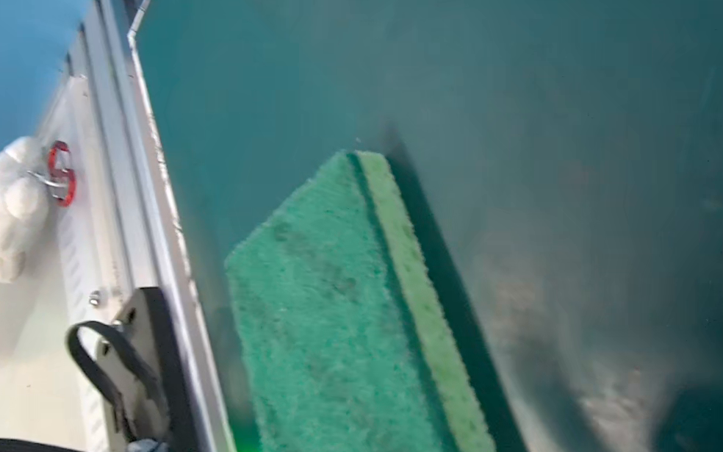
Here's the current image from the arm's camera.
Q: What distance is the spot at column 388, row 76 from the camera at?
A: About 6.6 inches
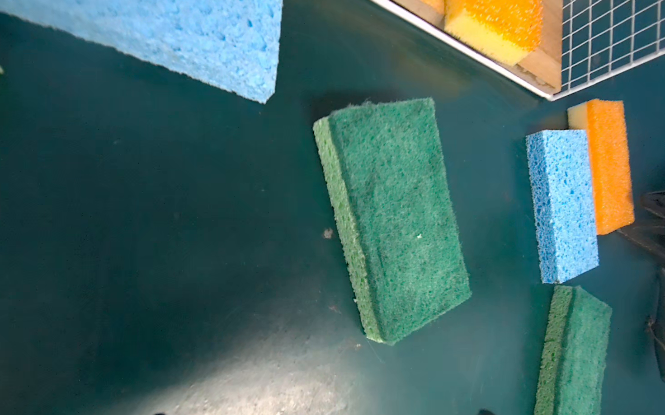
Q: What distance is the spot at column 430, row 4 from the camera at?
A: About 7.6 inches
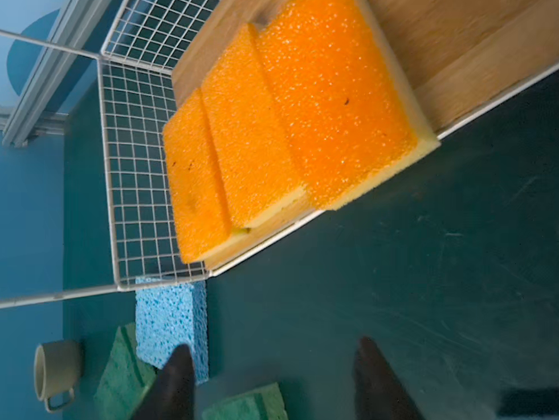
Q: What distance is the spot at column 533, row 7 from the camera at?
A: About 6.0 inches
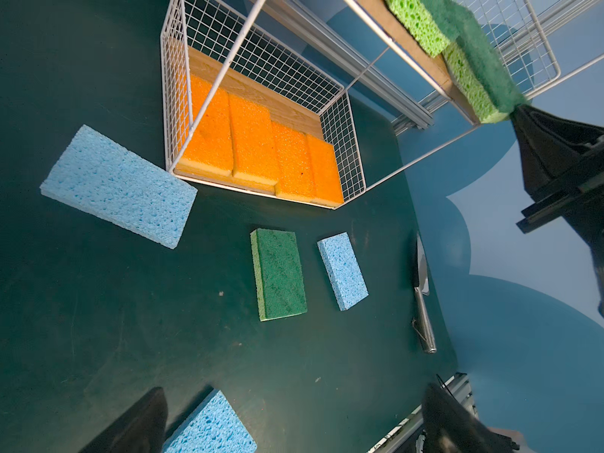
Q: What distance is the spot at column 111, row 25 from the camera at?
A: About 12.1 inches
